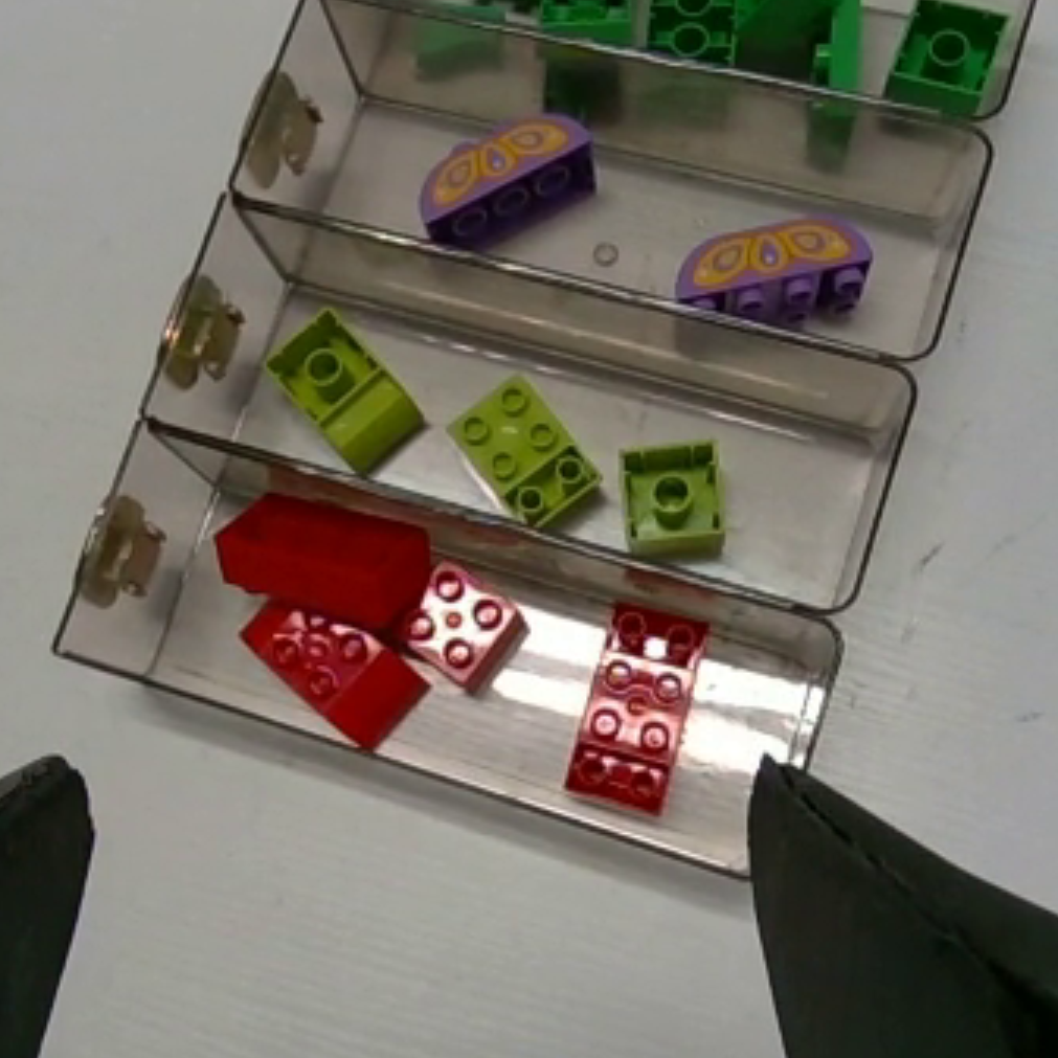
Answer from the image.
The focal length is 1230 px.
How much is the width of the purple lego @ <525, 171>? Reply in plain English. 32 mm or so.
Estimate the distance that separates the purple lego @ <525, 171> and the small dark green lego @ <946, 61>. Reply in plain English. Best guess: 152 mm.
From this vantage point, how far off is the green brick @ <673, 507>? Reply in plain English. About 411 mm.
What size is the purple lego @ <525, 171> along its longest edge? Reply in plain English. It comes to about 61 mm.
